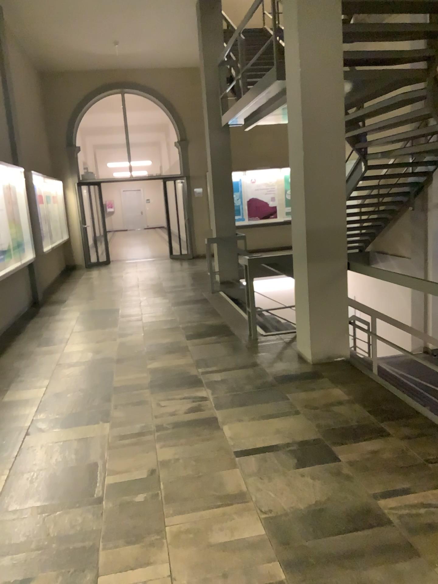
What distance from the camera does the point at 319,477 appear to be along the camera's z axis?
2627mm

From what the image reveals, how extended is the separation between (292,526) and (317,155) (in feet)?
9.63

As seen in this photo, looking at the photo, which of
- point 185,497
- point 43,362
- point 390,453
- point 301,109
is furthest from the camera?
point 43,362

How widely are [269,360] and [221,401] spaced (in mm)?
894

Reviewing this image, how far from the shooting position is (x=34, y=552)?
222 centimetres

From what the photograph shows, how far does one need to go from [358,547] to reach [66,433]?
2.06 m

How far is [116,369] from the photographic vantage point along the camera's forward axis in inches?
179

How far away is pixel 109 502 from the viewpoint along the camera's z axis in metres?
2.54

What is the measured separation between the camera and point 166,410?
359 cm

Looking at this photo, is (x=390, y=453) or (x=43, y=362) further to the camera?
(x=43, y=362)

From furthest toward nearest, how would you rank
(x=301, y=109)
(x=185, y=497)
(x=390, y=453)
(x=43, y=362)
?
1. (x=43, y=362)
2. (x=301, y=109)
3. (x=390, y=453)
4. (x=185, y=497)

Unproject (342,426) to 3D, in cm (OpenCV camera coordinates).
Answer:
(80, 91, 317)

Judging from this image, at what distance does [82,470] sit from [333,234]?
8.84 ft

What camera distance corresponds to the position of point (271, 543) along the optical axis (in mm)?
2164

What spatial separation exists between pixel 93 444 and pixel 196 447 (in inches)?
26.6

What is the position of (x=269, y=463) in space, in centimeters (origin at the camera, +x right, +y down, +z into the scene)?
(29, 101, 280)

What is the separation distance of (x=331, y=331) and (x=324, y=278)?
1.56 ft

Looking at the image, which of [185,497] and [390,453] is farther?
[390,453]

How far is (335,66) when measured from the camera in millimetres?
3990

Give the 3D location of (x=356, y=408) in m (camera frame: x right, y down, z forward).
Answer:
(0.96, 0.86, 3.42)

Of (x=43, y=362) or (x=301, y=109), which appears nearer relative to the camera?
(x=301, y=109)

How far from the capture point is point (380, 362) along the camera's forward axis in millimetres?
3867

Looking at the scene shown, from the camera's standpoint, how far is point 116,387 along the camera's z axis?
13.5 feet
